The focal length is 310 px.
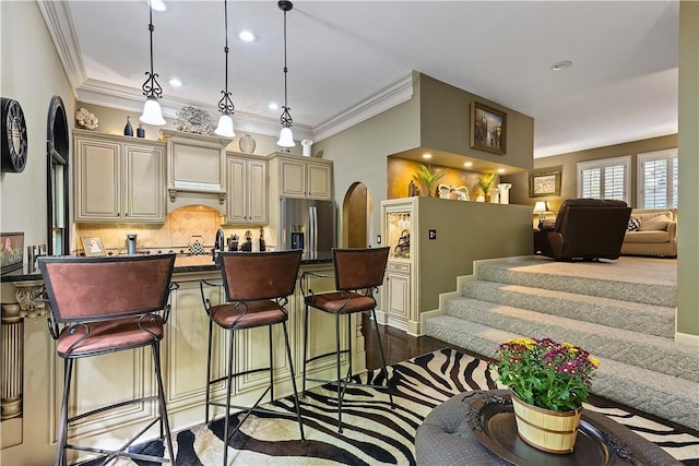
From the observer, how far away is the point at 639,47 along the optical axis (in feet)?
11.1

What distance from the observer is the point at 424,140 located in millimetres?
3980

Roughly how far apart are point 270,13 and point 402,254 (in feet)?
10.0

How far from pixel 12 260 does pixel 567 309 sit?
180 inches

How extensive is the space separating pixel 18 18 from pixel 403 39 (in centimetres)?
299

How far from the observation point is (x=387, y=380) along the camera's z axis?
245cm

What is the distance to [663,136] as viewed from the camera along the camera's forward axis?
6477 millimetres

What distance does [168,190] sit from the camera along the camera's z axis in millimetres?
4363

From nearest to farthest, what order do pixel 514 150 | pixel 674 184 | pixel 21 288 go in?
pixel 21 288 < pixel 514 150 < pixel 674 184

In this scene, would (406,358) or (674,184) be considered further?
(674,184)

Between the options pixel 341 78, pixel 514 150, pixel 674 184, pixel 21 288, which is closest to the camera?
pixel 21 288

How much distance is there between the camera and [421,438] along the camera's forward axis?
1130 mm

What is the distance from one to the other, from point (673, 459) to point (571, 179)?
27.7 feet

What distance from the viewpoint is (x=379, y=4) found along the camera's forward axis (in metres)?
2.71

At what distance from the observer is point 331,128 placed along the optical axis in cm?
555

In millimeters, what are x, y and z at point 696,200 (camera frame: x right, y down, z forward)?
(2651, -250, 2391)

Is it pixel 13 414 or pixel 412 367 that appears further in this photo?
pixel 412 367

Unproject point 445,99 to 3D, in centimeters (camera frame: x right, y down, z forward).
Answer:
(128, -179, 420)

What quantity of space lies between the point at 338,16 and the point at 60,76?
114 inches

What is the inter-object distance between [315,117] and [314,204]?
1.50 metres

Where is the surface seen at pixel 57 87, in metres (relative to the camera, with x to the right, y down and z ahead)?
(-2.84, -1.41, 3.04)

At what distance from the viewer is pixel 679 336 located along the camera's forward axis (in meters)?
2.51

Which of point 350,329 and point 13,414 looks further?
point 350,329
